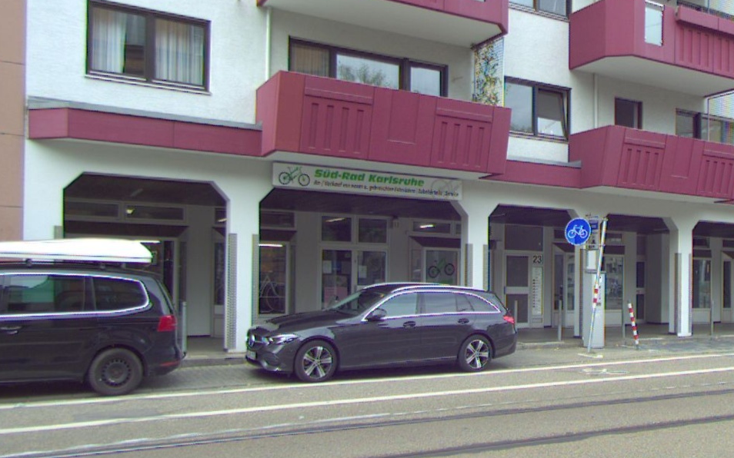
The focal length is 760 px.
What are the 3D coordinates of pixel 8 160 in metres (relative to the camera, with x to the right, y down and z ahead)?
(-5.46, -1.00, 12.88)

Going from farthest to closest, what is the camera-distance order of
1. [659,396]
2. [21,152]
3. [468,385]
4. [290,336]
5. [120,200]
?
1. [120,200]
2. [21,152]
3. [290,336]
4. [468,385]
5. [659,396]

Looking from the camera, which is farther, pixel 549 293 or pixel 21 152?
pixel 549 293

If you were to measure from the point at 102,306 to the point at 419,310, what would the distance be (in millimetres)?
4674

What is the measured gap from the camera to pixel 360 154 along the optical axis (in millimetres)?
14134

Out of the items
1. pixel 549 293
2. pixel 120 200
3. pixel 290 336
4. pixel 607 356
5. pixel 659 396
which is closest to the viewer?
pixel 659 396

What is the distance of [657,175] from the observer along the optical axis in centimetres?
1698

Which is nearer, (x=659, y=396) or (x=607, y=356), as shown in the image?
(x=659, y=396)

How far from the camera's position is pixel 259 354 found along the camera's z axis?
38.9ft

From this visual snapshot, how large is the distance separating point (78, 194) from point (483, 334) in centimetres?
922

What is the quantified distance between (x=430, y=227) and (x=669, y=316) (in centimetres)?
836

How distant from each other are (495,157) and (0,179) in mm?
8487

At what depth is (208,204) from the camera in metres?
18.1

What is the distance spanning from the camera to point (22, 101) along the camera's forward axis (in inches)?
513

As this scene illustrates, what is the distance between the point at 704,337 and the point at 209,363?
1168cm

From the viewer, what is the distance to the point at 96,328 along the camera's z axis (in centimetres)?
1087

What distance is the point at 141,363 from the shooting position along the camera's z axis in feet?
36.6

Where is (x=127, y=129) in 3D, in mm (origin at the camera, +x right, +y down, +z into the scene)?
(-3784, -1528, 13143)

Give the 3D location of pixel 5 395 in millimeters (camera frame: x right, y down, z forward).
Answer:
(-4557, 2072, 10501)

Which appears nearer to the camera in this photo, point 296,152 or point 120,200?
point 296,152

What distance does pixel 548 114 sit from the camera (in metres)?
19.1

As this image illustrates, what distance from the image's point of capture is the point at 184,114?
13.5m

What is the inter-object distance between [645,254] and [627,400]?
671 inches
